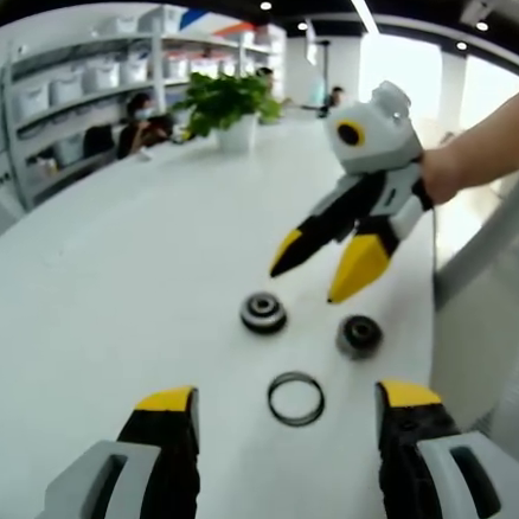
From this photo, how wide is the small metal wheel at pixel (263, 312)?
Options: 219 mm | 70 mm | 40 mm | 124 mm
40 mm
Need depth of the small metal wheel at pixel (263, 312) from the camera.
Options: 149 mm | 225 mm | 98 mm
225 mm
